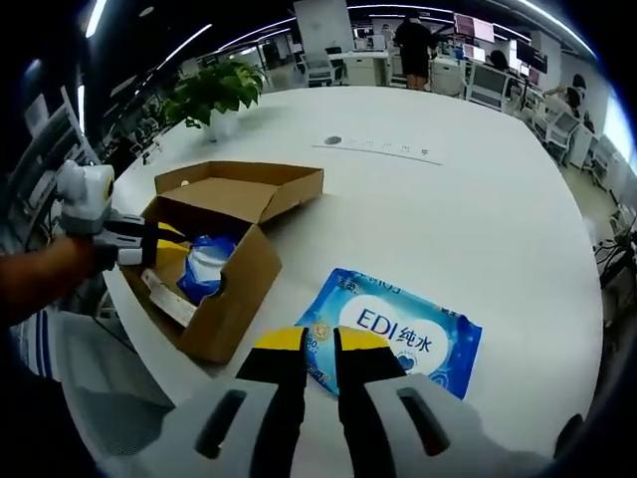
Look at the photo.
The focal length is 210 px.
Measured in 3D, the distance from point (399,205) to the white table at (478,199) is 0.151 meters.
Measured in 3D, the distance from point (270,75) to point (320,80) is 2.572 meters.
Measured in 3D, the distance from point (455,271) to point (325,376) is 0.195 meters.
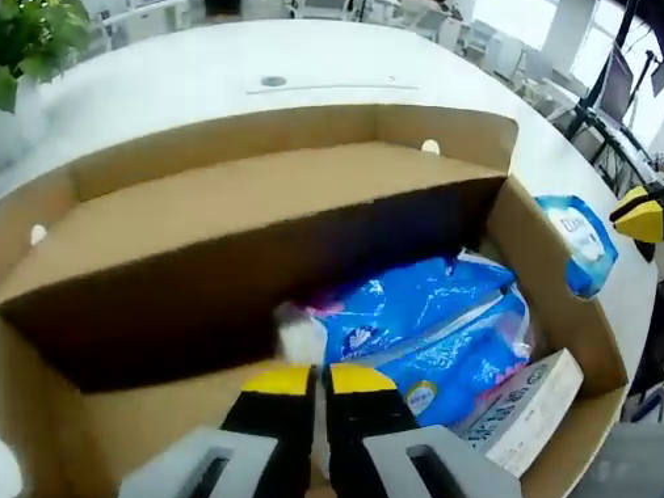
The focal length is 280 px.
Measured in 3D, the distance from the box at (219,210) to the small white carton at (521,400) is 0.168 meters.
Measured in 3D, the distance from point (381,368) to point (511,336) is 0.081 meters.
Measured in 3D, the distance from point (432,269) to point (465,312) is 0.030 meters.
